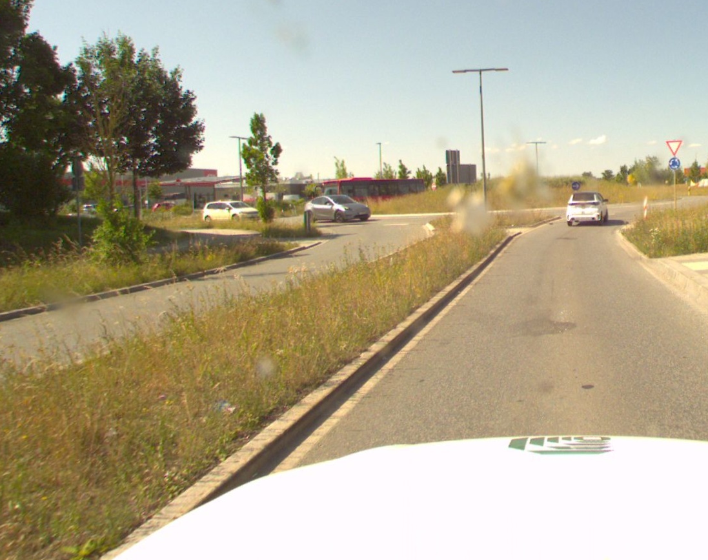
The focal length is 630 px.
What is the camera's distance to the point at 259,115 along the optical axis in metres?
35.8

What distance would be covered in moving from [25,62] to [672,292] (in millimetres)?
20246

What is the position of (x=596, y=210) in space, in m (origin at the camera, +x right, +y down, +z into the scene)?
(10.18, -2.71, 24.77)

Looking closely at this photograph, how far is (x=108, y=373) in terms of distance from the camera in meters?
5.90

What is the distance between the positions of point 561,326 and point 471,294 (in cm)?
302

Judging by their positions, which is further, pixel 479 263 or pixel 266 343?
pixel 479 263

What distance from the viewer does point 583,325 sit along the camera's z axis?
715 centimetres

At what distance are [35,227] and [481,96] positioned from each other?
1824cm

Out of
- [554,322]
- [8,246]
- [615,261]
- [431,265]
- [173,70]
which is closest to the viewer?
[554,322]

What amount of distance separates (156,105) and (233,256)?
469 inches

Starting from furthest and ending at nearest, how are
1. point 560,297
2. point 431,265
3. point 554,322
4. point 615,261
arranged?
point 615,261 > point 431,265 > point 560,297 > point 554,322

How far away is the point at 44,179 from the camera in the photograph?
30101 mm

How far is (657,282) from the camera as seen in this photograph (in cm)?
1010

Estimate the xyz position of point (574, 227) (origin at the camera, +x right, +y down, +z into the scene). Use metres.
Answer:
(9.21, -2.05, 25.01)

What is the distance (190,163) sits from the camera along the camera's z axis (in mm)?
30439

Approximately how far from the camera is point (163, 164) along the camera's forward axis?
2988 centimetres

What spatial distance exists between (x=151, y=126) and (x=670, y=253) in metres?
22.7

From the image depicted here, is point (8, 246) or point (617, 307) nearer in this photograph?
point (617, 307)

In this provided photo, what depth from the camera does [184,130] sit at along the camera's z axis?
29.2 meters

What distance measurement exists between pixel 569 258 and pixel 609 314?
7.58m

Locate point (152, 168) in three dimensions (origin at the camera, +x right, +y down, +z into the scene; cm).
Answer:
(-810, -491, 3090)

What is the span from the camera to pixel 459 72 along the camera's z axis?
27773 mm

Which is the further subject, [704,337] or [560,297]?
[560,297]
